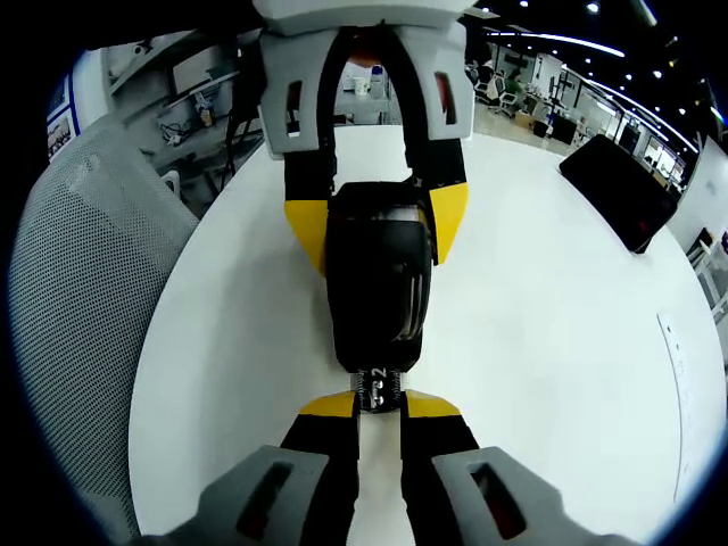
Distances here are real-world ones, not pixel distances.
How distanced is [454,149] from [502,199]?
0.192 m

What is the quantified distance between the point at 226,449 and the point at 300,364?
0.260 ft

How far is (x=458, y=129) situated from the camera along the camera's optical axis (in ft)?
0.297

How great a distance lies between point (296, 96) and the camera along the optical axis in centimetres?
7.9

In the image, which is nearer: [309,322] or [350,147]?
[309,322]

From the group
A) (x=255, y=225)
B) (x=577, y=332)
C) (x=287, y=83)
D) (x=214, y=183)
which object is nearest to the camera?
(x=287, y=83)

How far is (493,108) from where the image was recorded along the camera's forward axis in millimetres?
3392

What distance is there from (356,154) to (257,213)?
16.8 cm

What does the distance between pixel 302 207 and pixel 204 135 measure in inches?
47.17

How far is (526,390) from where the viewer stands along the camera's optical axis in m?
0.122

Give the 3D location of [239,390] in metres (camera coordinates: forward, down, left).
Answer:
(0.125, 0.071, 0.086)

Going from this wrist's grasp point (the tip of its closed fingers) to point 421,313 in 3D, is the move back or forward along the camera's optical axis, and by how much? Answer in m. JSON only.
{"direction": "back", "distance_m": 0.025}

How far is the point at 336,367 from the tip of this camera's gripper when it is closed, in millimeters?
31

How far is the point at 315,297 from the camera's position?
16.8cm

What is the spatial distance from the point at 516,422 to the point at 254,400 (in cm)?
16.3

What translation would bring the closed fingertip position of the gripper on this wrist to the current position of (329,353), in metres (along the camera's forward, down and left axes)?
(0.018, -0.016, 0.032)

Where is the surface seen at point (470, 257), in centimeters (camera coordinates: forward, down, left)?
(19.0, -1.9, -8.1)

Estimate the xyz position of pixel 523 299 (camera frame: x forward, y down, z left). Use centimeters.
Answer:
(16.4, 1.6, -11.8)

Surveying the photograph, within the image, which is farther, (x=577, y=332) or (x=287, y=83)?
(x=577, y=332)

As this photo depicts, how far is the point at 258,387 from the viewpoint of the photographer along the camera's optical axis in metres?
0.128

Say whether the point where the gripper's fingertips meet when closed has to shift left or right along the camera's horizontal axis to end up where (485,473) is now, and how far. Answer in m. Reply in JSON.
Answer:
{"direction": "right", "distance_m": 0.029}

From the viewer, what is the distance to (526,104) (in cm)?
290.6

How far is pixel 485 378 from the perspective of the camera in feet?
0.428

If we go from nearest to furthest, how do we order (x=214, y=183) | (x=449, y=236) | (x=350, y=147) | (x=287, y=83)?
(x=287, y=83) < (x=449, y=236) < (x=350, y=147) < (x=214, y=183)

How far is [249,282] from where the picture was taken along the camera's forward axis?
0.177m

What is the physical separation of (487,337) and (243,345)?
166 millimetres

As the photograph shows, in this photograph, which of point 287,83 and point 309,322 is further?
point 309,322
